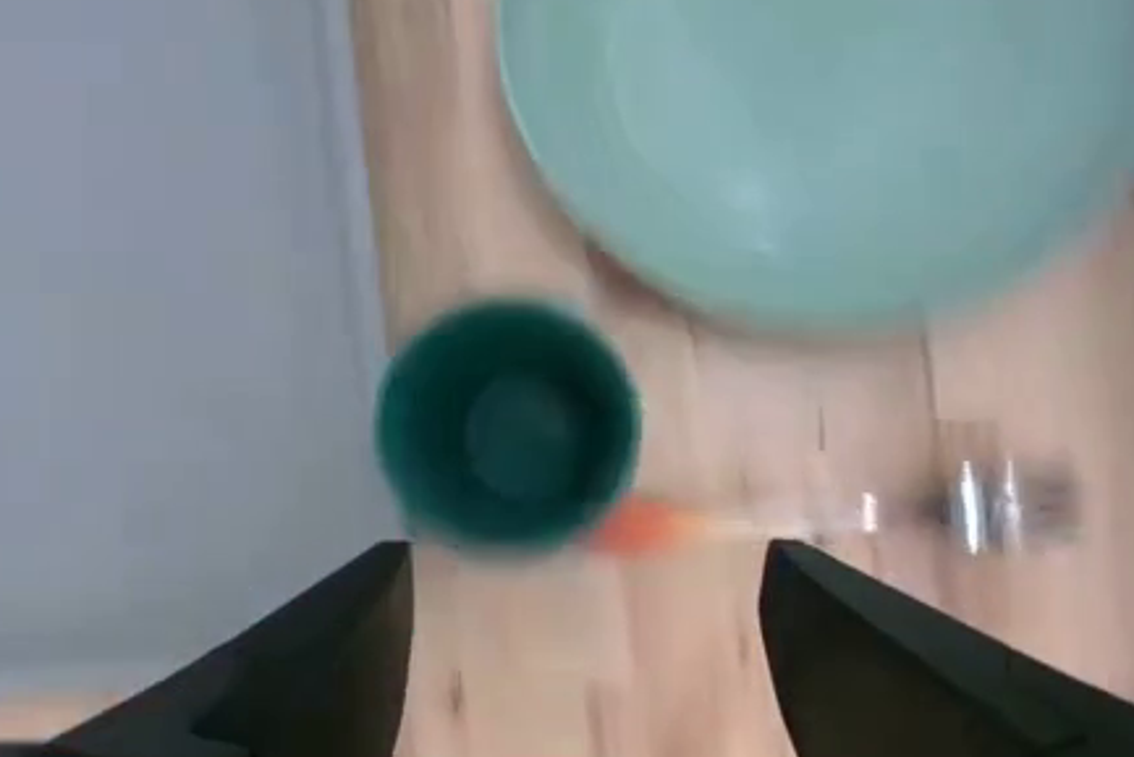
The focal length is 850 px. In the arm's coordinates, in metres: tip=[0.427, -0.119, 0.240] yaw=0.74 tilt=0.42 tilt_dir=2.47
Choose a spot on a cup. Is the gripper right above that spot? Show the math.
Cup: at (512, 428)
Where the gripper would land: (574, 510)
Offset right in the image ≈ -0.025 m
Offset up in the image ≈ 0.034 m
Image right, in the arm's axes = (cos(yaw), sin(yaw)) = (cos(0.74), sin(0.74)) = (0.738, 0.674)
Image up, in the arm's axes = (-sin(yaw), cos(yaw)) = (-0.674, 0.738)
Move = offset right * image right + offset up * image up = -0.025 * (0.738, 0.674) + 0.034 * (-0.674, 0.738) = (-0.041, 0.008) m
Target = tip + move = (0.427, -0.119) + (-0.041, 0.008) = (0.386, -0.111) m
Distance to move = sqrt((-0.041)^2 + 0.008^2) = 0.042 m
Lined up (within 0.02 m)? 0.042 >= 0.02, so no
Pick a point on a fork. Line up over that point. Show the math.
Fork: at (844, 512)
Where the gripper would land: (574, 510)
Offset right in the image ≈ 0.109 m
Offset up in the image ≈ 0.001 m
Image right, in the arm's axes = (cos(yaw), sin(yaw)) = (cos(0.74), sin(0.74)) = (0.738, 0.674)
Image up, in the arm's axes = (-sin(yaw), cos(yaw)) = (-0.674, 0.738)
Move = offset right * image right + offset up * image up = 0.109 * (0.738, 0.674) + 0.001 * (-0.674, 0.738) = (0.080, 0.074) m
Target = tip + move = (0.427, -0.119) + (0.080, 0.074) = (0.507, -0.045) m
Distance to move = sqrt(0.080^2 + 0.074^2) = 0.109 m
Already lined up (within 0.02 m)? 0.109 >= 0.02, so no
